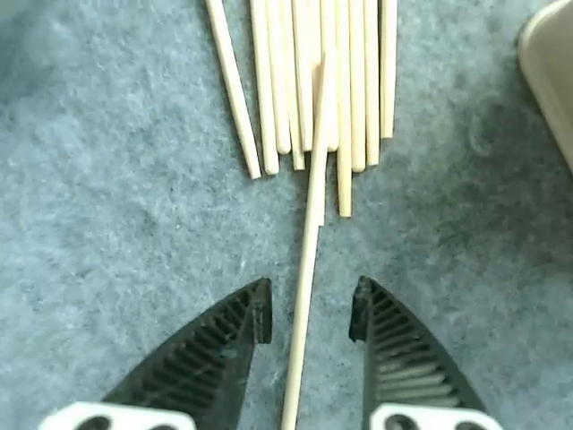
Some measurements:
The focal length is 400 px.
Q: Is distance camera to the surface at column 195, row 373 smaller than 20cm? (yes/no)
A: yes
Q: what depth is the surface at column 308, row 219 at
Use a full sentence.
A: From where the picture was taken, the surface at column 308, row 219 is about 15.8cm away.
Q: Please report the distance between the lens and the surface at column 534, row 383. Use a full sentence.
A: Looking through the camera, the surface at column 534, row 383 is about 16.9cm away.
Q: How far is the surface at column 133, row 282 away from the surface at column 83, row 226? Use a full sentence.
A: The real-world distance between the surface at column 133, row 282 and the surface at column 83, row 226 is approximately 2.8cm.
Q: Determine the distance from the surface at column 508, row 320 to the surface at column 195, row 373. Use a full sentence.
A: The vector from the surface at column 508, row 320 to the surface at column 195, row 373 has a length of 13.6cm.
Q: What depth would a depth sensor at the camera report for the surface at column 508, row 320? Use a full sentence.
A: The distance between the camera and the surface at column 508, row 320 comes out to 16.7cm.
